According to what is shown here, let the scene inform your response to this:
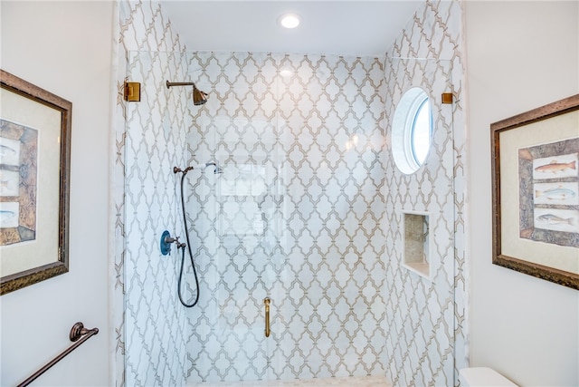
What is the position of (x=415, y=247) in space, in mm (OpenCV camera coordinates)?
(855, 368, 2080)

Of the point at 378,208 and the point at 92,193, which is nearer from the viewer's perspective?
the point at 92,193

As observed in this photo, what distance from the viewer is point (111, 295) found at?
1431mm

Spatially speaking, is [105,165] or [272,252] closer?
[105,165]

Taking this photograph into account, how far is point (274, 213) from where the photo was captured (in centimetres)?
207

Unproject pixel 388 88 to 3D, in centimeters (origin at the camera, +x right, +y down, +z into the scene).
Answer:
(75, -80, 233)

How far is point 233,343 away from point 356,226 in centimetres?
116

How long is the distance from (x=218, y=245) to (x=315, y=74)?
4.73 ft

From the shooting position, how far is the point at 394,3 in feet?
6.24

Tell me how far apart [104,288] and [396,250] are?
5.83 ft

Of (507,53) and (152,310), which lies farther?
(152,310)

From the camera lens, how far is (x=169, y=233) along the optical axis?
1882 millimetres

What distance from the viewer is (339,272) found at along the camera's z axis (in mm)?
2242

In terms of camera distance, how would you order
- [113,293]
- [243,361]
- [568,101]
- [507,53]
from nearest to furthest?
[568,101] < [507,53] < [113,293] < [243,361]

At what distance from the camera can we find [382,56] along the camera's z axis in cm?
244

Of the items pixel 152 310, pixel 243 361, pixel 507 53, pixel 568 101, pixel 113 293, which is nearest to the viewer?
pixel 568 101

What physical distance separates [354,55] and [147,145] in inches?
66.9

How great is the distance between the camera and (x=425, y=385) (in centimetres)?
184

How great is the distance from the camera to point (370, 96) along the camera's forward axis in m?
2.34

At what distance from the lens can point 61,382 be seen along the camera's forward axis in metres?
1.12

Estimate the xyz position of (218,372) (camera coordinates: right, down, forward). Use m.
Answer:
(-0.47, 1.18, 2.04)

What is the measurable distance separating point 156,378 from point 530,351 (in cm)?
183

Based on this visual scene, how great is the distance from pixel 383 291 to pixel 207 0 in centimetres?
227
